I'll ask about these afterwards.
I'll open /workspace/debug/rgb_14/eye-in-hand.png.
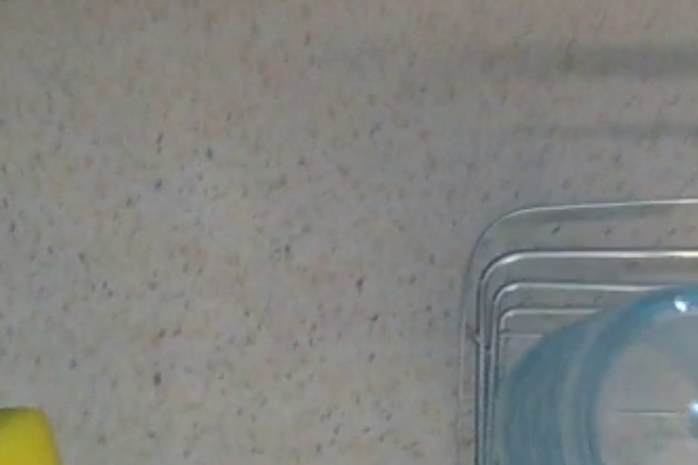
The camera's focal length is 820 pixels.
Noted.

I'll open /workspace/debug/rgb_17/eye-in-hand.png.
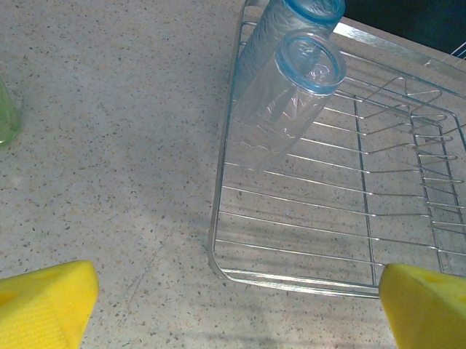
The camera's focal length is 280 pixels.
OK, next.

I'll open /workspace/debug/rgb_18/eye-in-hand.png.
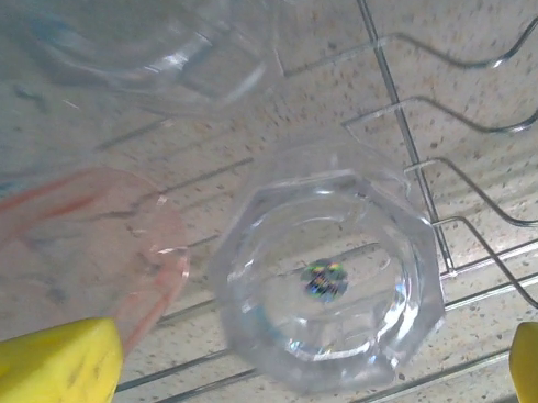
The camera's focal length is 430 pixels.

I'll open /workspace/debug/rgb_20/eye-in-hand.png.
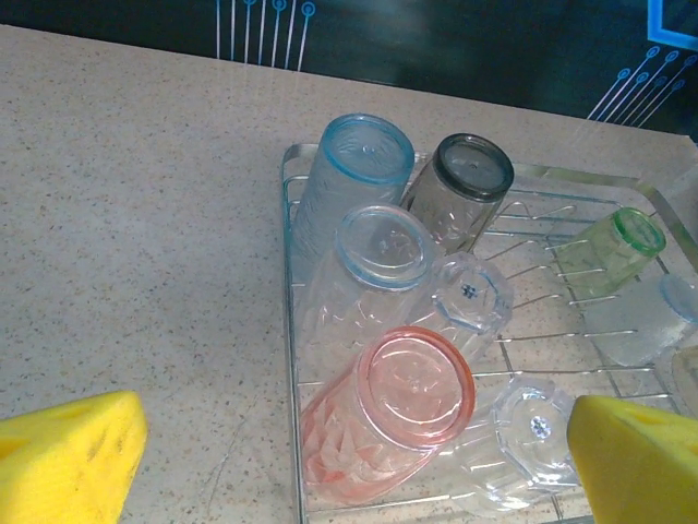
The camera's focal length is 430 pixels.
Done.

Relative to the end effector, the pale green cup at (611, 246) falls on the right.
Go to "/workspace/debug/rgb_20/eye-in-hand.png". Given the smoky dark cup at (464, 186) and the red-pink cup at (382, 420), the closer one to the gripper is the red-pink cup.
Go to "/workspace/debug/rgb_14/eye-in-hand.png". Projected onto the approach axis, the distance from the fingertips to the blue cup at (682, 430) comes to 0.07m.
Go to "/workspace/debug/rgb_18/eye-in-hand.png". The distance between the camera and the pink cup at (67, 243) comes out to 0.24m.
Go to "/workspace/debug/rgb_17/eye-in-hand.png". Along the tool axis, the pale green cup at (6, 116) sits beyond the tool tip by 0.18m.
